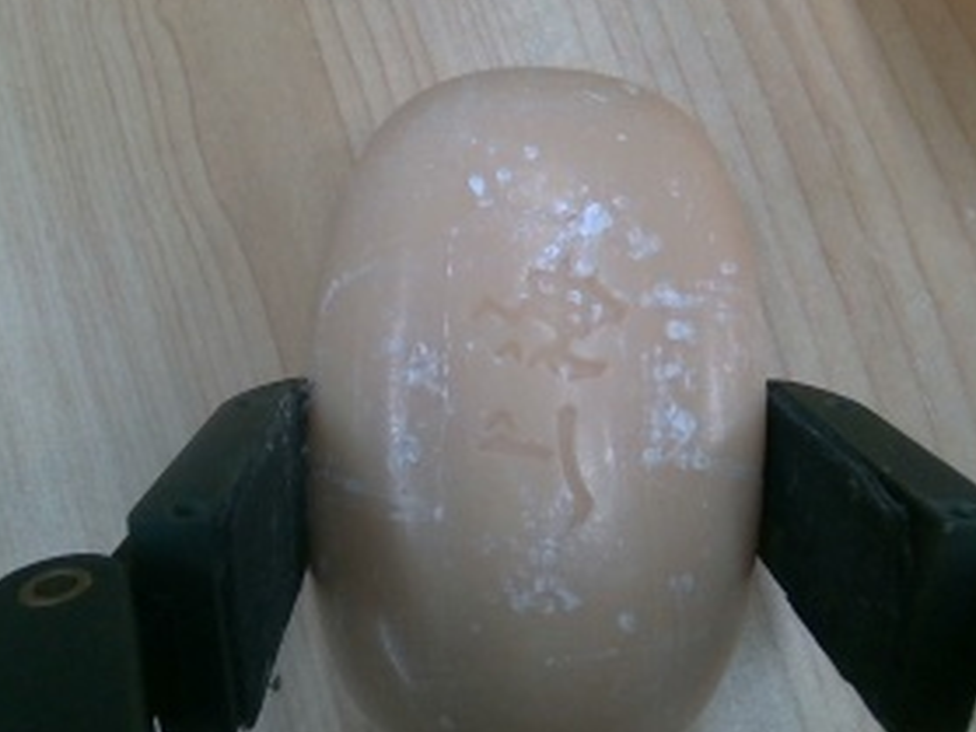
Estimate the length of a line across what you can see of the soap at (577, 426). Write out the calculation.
Real span ≈ 4.8 cm
Edge pixels: (313, 417), (761, 433)
Span in the image = √((761 - 313)² + (433 - 417)²) = 448 px
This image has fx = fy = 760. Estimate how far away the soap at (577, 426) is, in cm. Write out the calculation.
Depth = focal length × real span / span in the image = 760 × 4.8 / 448 = 8.1 cm
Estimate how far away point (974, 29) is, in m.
0.121
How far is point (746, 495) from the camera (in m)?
0.082
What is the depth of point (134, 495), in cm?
11.1
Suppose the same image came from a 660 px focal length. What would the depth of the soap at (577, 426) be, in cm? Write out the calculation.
Depth = focal length × real span / span in the image = 660 × 4.8 / 448 = 7.1 cm
